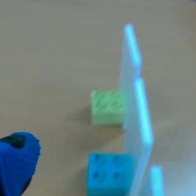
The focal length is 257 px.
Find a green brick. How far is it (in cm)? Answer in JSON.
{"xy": [109, 107], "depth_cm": 27.1}
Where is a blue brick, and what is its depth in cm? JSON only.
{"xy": [109, 174], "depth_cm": 21.7}
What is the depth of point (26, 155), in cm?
10.5
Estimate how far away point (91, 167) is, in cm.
21.9
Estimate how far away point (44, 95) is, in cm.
30.5
